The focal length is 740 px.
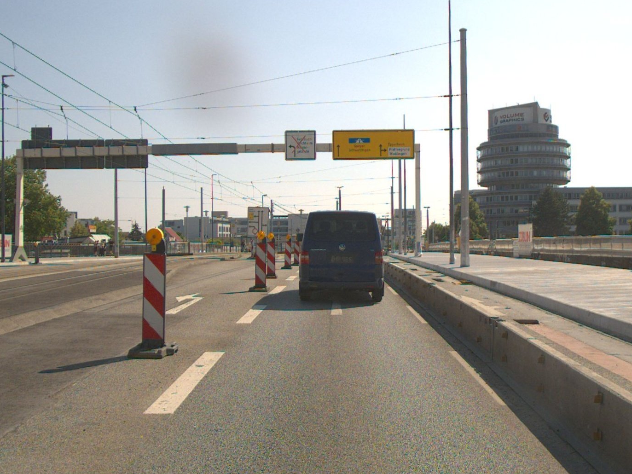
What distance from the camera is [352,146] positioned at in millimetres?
52581

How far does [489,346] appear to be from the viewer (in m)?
8.91

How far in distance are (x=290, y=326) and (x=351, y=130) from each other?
41.7 m

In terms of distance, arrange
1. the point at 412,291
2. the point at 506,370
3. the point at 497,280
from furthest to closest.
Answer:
the point at 497,280 → the point at 412,291 → the point at 506,370

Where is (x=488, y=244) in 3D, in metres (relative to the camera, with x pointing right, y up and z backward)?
(12.68, -0.51, -54.12)

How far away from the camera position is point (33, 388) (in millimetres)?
7232

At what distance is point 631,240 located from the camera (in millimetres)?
26633

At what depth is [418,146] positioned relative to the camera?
52573 mm

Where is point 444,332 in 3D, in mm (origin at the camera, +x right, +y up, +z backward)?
(1981, -1391, -11382)

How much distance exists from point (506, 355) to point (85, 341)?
567cm

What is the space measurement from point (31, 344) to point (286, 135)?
4378cm

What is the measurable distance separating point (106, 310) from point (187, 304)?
74.0 inches

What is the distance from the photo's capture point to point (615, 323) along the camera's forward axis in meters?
12.0

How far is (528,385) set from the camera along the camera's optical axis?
711 cm

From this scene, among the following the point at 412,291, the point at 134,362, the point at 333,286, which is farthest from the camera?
the point at 412,291

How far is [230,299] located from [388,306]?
3659 millimetres

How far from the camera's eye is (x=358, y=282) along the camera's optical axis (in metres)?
15.3

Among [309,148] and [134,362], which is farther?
[309,148]

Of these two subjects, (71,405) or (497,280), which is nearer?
(71,405)

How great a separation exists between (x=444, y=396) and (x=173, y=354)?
369 cm

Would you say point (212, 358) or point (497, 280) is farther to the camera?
point (497, 280)

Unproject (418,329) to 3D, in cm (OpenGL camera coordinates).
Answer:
(161, -138, -1163)

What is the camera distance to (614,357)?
952cm
